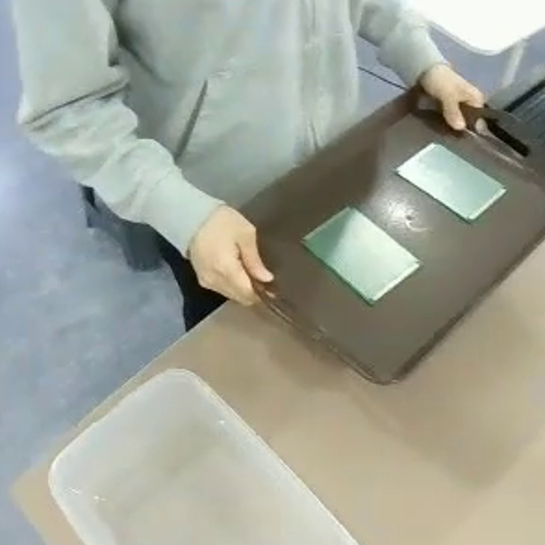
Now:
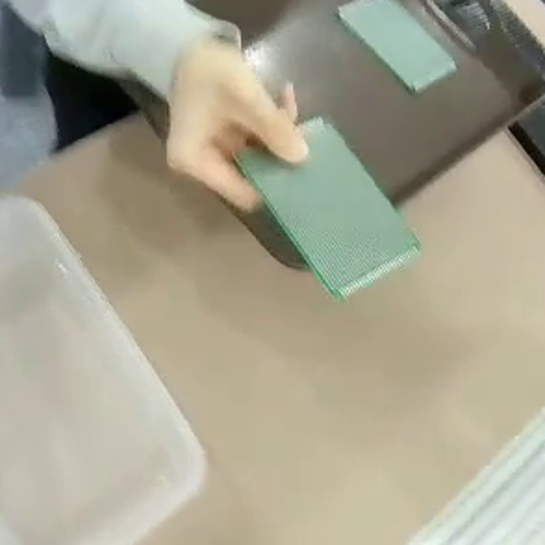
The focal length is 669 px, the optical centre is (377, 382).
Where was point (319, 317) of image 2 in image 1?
[457, 423]
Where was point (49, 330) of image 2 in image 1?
[218, 477]
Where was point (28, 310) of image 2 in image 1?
[197, 462]
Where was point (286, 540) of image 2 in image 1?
out of view
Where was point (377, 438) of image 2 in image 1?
[529, 522]
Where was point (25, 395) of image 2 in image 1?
[206, 535]
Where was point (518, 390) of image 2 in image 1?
out of view
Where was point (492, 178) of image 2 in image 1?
out of view
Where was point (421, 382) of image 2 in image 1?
out of view
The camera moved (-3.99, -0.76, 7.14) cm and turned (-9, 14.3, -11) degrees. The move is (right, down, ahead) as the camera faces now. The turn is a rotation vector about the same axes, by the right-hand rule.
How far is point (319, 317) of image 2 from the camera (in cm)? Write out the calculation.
In image 1: (457, 423)
Lens distortion: small
Without the rotation = (457, 423) rotated by (9, -14.3, 11) degrees = (291, 316)
Parallax in x = 291 − 319 = -28 px
Pixels from centre = 291 − 377 = -86 px
Depth = (focal length × move right − pixels from centre × move ahead) / parallax = (669 × (-3.99) − (-86) × 7.14) / (-28) = (-2669.31 − (-614.04)) / (-28) = -2055.27 / (-28) = 73.4 cm
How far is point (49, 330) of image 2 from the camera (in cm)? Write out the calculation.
In image 1: (218, 477)
Lens distortion: too large to triangulate
Depth ≈ 62.2 cm
